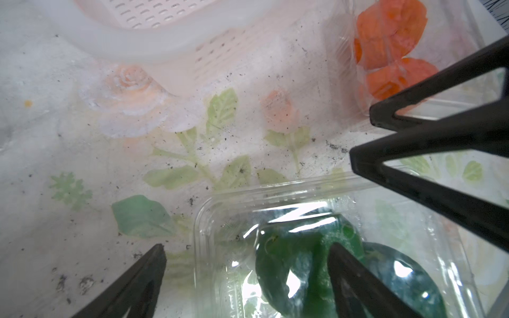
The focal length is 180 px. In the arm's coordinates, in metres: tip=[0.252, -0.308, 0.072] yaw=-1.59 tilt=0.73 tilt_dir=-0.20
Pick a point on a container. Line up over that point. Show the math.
Container: at (237, 215)
Where the gripper would land: (238, 234)
Error right in the picture ≈ 0.000 m
Error up in the picture ≈ 0.014 m
Picture right, in the arm's axes = (cos(yaw), sin(yaw)) = (cos(-1.59), sin(-1.59)) = (-0.019, -1.000)
Picture up, in the arm's axes = (-sin(yaw), cos(yaw)) = (1.000, -0.019)
Move = error right × picture right + error up × picture up = 0.000 × (-0.019, -1.000) + 0.014 × (1.000, -0.019) = (0.014, 0.000) m
New position = tip + move = (0.252, -0.308) + (0.014, 0.000) = (0.266, -0.308) m
Distance to move = √(0.014² + 0.000²) = 0.014 m
Lined up to begin with (within 0.02 m)? 0.014 < 0.02, so yes
